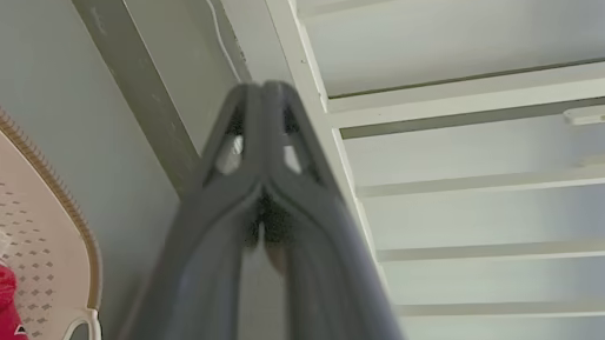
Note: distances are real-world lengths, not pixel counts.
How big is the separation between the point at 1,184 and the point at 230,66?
63.8 cm

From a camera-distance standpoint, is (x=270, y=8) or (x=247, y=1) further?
(x=247, y=1)

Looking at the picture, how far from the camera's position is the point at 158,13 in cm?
81.8

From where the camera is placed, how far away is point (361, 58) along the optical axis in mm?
1058

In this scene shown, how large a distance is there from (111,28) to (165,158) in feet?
0.796

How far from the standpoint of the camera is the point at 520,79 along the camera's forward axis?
3.038ft

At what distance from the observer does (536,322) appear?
135.5 cm

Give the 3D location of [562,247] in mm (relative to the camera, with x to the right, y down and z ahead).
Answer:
(487, 141, 1176)

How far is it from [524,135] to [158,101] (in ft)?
2.437

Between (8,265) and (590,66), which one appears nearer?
(8,265)

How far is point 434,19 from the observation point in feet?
3.316

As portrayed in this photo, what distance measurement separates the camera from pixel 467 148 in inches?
49.39

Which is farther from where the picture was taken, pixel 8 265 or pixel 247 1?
pixel 247 1

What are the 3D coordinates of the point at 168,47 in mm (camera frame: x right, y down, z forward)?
(-201, -184, 839)

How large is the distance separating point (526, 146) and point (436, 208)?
221 mm

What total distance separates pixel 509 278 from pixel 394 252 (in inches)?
9.67

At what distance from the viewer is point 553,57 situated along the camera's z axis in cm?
102.7

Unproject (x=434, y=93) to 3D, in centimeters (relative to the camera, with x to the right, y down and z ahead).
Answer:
(21.5, -12.7, 95.7)

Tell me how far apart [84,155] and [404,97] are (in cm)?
52.3

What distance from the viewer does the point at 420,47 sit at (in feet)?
3.413

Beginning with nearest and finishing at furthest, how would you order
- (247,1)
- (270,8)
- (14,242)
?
(14,242)
(270,8)
(247,1)

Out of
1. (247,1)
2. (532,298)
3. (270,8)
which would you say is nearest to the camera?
(270,8)

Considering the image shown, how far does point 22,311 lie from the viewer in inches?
21.09
